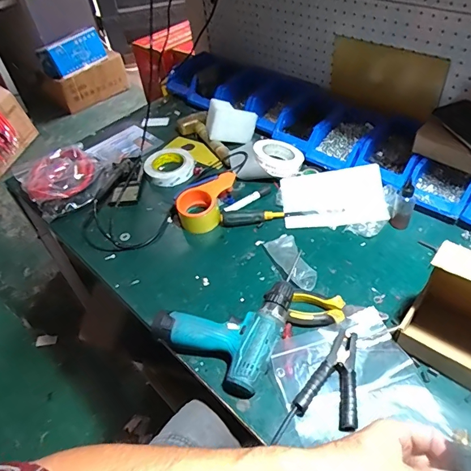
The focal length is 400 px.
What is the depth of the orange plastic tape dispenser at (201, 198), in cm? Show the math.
Edge pixels: (175, 206), (236, 179)
Real span: about 14.2 cm
Span in the image = sqrt((236 - 175)^2 + (206 - 179)^2) = 67 px
Distance from the camera = focal length * real span / span in the image = 400 * 14.2 / 67 = 84.8 cm
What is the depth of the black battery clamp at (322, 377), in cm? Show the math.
Edge pixels: (341, 330), (341, 431)
Real span: about 14.7 cm
Span in the image = 431 - 330 = 101 px
Distance from the camera = focal length * real span / span in the image = 400 * 14.7 / 101 = 58.2 cm
